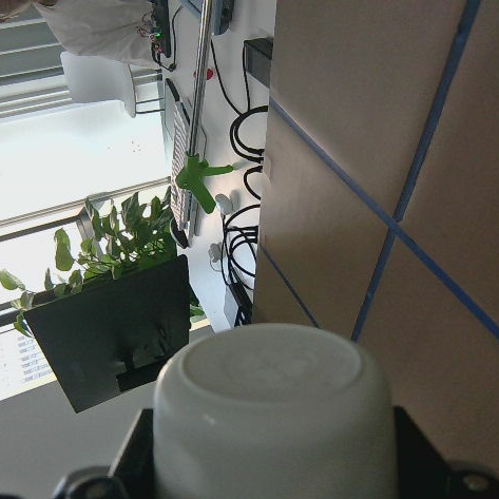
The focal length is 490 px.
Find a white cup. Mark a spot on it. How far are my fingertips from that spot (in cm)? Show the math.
Where the fingertips would meet: pixel (270, 429), depth ≈ 16.0 cm
White cup: pixel (275, 414), depth ≈ 10.2 cm
Ahead = object depth - fingertip depth = 10.2 - 16.0 = -5.8 cm
Right of the fingertips ≈ -0.3 cm
Down from the fingertips ≈ -2.4 cm
Distance = √(ahead² + right² + down²) = √((-5.8)² + (-0.3)² + (-2.4)²) = 6.3 cm
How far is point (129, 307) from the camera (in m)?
0.982
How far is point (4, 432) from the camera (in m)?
2.381
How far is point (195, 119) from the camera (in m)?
0.835
